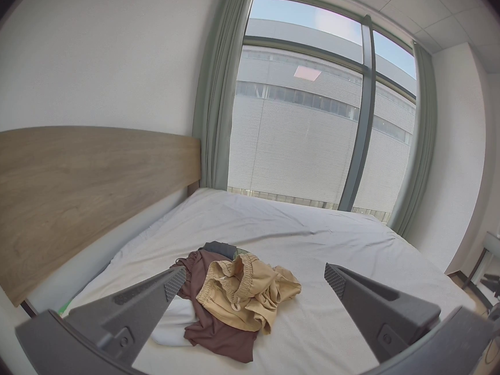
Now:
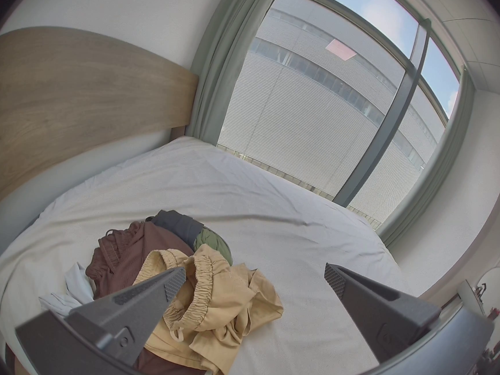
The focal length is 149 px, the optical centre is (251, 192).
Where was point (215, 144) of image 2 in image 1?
[225, 189]
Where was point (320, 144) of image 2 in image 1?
[310, 165]
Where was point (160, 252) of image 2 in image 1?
[217, 261]
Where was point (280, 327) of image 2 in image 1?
[303, 301]
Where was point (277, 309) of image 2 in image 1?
[297, 285]
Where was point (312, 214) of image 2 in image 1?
[317, 224]
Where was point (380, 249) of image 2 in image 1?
[390, 236]
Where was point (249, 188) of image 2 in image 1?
[262, 217]
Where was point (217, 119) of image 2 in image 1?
[223, 168]
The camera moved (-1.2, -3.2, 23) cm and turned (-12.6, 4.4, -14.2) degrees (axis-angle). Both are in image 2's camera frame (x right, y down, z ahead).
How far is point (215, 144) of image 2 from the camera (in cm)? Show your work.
Same point in image 1: (225, 189)
Lens distortion: small
With the camera's turn undone = (225, 189) rotated by (12.6, -4.4, 14.2) degrees = (218, 147)
Disparity in x = 218 − 215 = 3 px, too small to triangulate
Depth by eye ≈ 118.2 cm
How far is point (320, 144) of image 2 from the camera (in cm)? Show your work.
Same point in image 1: (310, 165)
Lens distortion: too large to triangulate
Depth by eye ≈ 122.8 cm
